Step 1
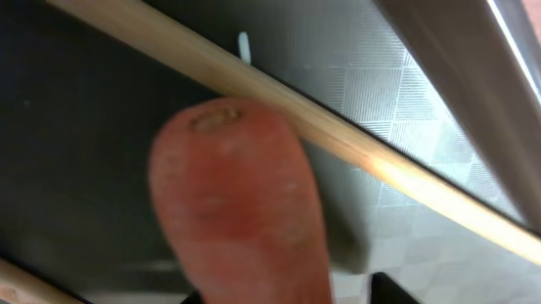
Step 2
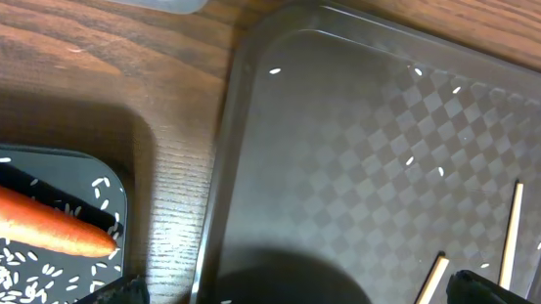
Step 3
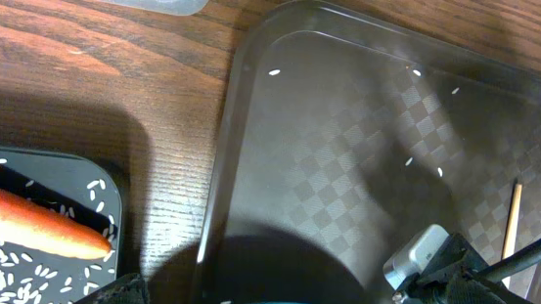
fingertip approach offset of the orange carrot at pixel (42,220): 7 cm
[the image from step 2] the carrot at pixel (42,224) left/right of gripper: left
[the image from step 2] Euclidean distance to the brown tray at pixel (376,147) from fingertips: 15 cm
